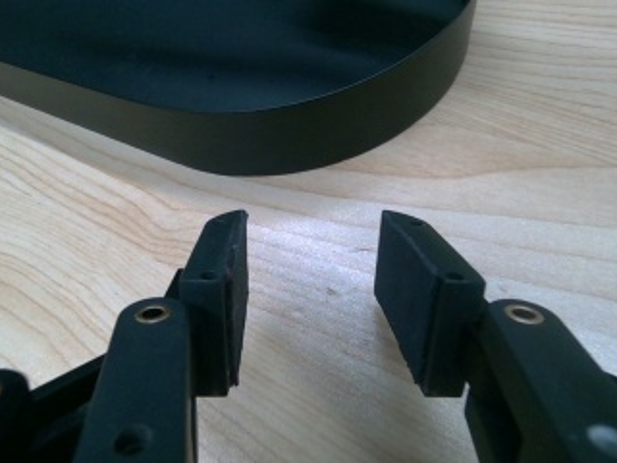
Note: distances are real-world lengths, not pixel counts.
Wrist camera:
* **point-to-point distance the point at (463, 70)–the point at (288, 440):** 14.1 centimetres
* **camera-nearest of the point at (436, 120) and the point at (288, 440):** The point at (288, 440)
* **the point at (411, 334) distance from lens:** 8.3 centimetres
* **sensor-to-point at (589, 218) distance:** 12.2 centimetres
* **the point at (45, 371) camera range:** 11.8 centimetres
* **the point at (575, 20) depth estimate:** 16.6 centimetres
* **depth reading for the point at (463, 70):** 16.1 centimetres
